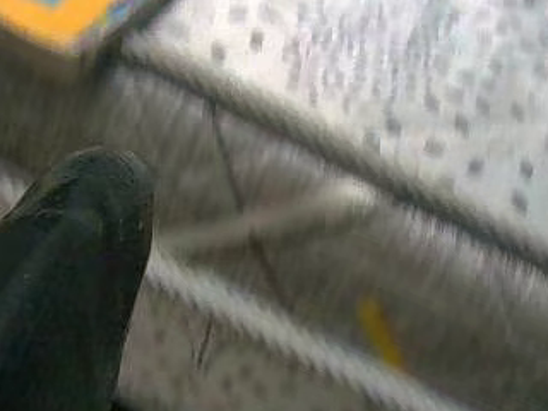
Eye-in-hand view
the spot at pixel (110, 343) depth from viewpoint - 87 mm
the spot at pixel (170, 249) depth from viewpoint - 258 mm
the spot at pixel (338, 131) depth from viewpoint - 232 mm
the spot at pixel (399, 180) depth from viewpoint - 228 mm
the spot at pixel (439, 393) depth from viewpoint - 246 mm
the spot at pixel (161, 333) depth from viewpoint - 289 mm
